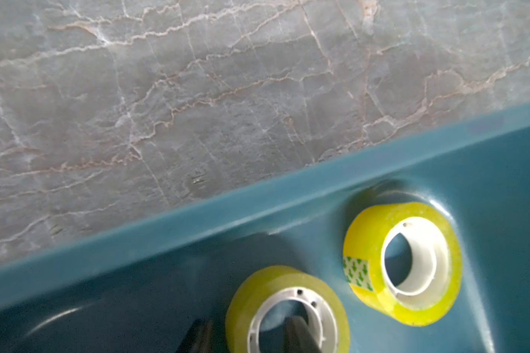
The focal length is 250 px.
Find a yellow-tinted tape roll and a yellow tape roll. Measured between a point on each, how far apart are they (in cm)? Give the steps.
Yellow-tinted tape roll: at (276, 279), depth: about 9.6 cm
Yellow tape roll: at (418, 301), depth: about 11.2 cm
Offset across the image: about 6.6 cm
Depth offset = 11.2 - 9.6 = 1.6 cm
Distance = sqrt(offset across the image^2 + depth offset^2) = sqrt(6.6^2 + 1.6^2) = 6.8 cm
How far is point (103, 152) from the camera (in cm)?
10.3
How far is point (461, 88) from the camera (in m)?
0.152
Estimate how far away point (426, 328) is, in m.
0.127
